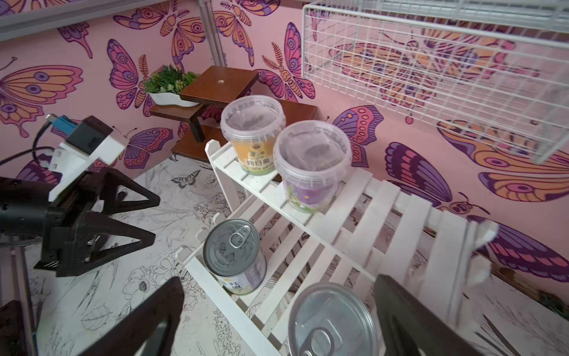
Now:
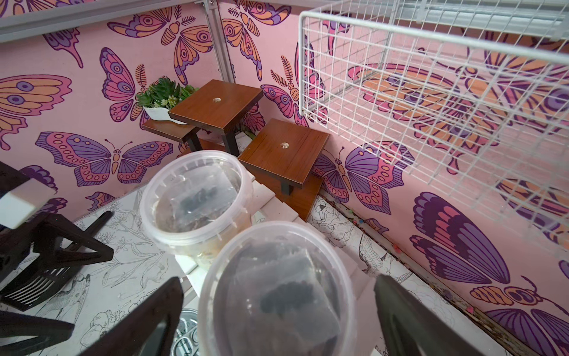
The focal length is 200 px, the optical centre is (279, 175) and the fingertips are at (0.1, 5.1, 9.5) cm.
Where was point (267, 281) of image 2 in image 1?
[306, 145]
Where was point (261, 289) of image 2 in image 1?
[303, 148]
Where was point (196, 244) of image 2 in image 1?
[260, 138]
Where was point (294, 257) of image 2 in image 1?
[318, 135]
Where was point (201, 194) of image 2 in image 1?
[254, 119]
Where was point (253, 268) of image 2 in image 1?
[298, 140]
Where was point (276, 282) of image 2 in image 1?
[311, 144]
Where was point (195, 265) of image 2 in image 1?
[245, 173]
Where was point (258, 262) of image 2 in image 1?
[300, 138]
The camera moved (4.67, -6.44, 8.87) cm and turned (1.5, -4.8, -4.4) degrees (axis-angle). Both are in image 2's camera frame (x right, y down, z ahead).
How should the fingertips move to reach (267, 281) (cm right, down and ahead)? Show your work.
Same point in image 1: (306, 145)
Lens distortion: small, but non-square pixels can throw off triangulation
Depth by eye ~ 9.4 cm
Right of the camera ~ -0.6 cm
Down from the camera ~ 4.7 cm
Offset = (right, down, depth) - fingertips = (-0.6, 4.7, 9.4) - (0.1, 5.1, 9.5) = (-0.7, -0.4, -0.1) cm
Between the fingers? yes
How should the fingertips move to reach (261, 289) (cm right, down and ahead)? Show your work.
Same point in image 1: (303, 148)
Lens distortion: small, but non-square pixels can throw off triangulation
Depth by eye ~ 9.2 cm
Right of the camera ~ -0.8 cm
Down from the camera ~ 4.9 cm
Offset = (right, down, depth) - fingertips = (-0.8, 4.9, 9.2) - (0.1, 5.1, 9.5) = (-0.9, -0.2, -0.3) cm
Between the fingers? yes
